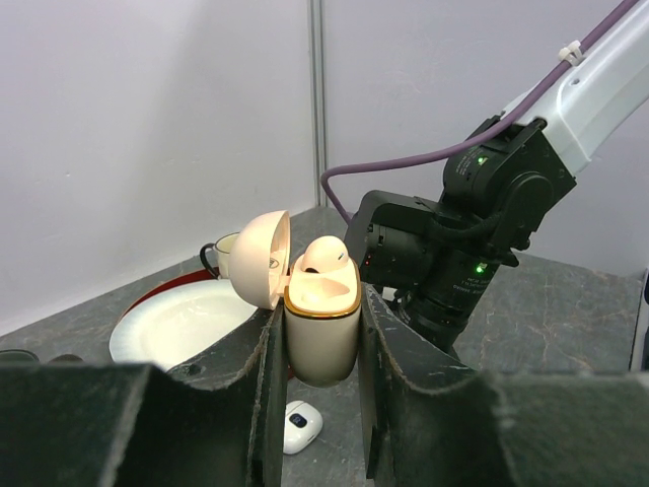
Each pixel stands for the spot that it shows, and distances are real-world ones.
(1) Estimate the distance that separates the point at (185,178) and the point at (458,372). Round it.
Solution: 30in
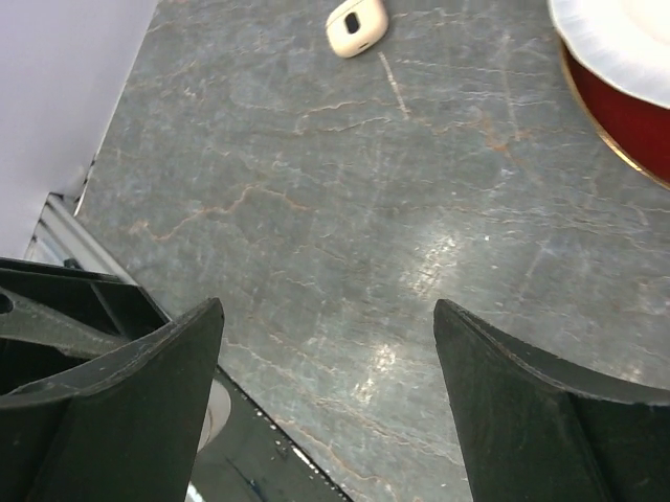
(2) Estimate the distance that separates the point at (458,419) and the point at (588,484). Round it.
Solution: 2in
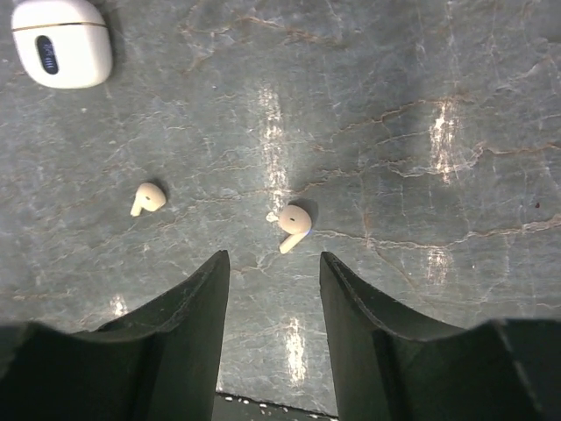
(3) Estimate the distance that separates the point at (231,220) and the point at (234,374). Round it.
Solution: 5in
